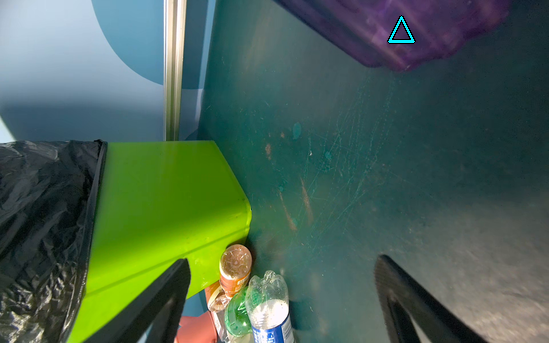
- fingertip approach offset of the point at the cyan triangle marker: 4 cm
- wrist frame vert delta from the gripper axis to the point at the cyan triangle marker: up: 10 cm
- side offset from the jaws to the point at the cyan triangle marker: right: 6 cm
